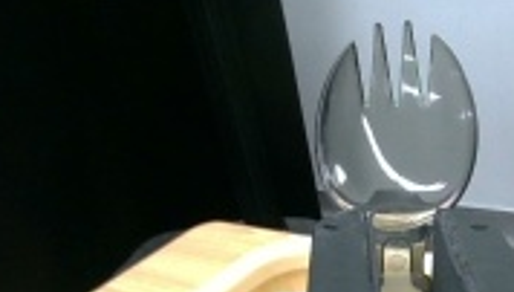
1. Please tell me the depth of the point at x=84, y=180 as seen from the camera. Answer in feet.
5.1
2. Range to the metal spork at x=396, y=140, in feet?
0.4
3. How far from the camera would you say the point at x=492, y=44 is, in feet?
4.8
